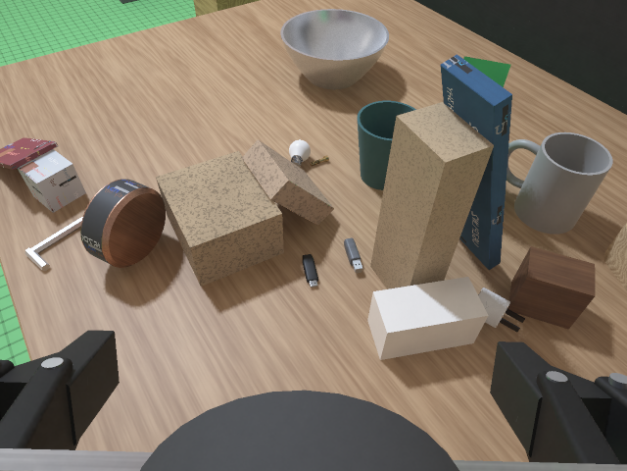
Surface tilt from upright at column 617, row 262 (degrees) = 0
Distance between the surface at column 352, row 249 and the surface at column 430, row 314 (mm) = 122
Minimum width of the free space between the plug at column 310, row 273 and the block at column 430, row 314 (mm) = 61
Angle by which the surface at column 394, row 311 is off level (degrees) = 0
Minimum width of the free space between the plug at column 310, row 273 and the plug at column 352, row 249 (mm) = 36
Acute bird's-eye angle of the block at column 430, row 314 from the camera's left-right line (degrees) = 11
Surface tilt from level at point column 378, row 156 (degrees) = 82
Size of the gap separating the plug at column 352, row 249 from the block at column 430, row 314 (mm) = 55
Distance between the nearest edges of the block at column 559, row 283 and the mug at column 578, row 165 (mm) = 83
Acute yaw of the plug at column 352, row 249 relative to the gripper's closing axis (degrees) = 77
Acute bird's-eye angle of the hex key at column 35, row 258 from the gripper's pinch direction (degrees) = 51
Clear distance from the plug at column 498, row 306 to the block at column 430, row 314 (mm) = 5
